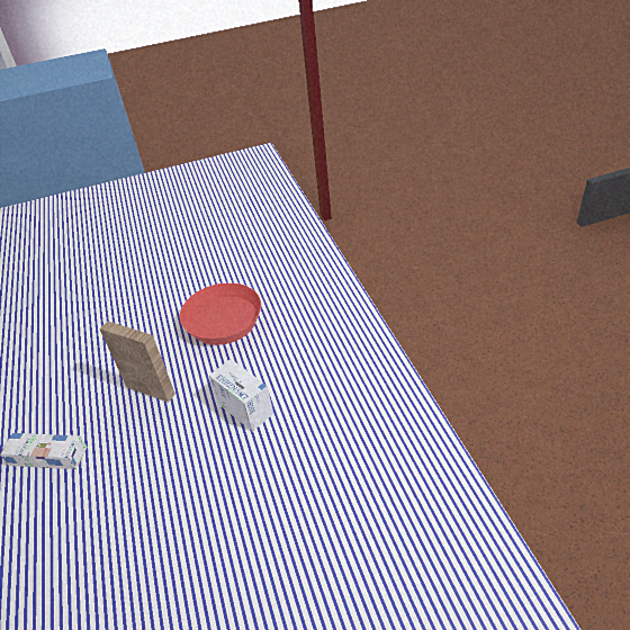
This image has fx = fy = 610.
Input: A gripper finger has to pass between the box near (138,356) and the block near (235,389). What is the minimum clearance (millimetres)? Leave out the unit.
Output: 60
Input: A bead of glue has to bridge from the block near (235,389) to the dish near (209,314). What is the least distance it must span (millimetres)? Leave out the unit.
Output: 72
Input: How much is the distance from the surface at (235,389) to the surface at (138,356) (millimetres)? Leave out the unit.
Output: 125
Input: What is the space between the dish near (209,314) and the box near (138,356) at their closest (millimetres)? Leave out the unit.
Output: 81
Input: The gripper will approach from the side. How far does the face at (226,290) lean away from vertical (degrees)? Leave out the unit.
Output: 25
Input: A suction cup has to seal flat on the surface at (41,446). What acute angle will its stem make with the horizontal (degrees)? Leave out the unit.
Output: 90
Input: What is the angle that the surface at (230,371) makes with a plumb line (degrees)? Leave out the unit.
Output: 90
